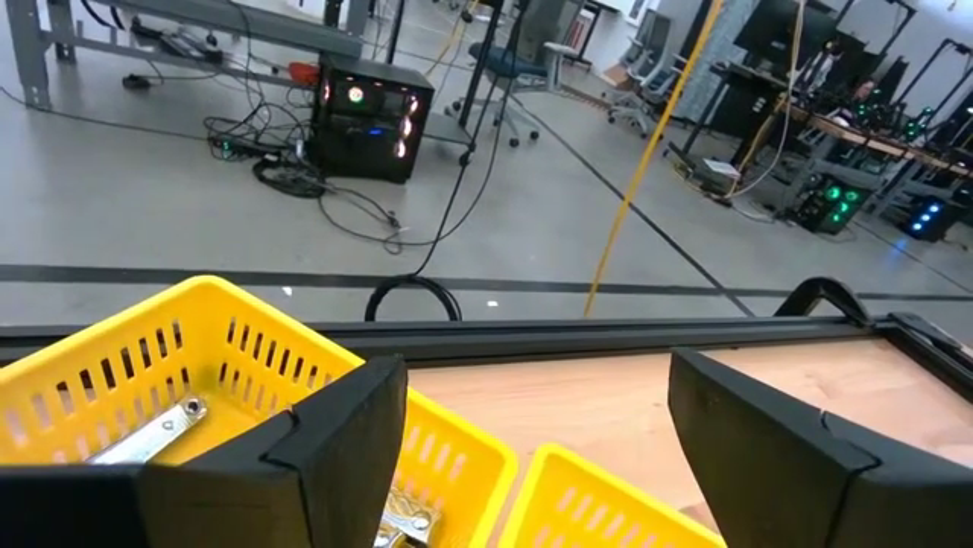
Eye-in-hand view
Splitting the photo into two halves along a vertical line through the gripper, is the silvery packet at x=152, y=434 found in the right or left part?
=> left
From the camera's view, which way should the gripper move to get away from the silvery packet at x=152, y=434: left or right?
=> right
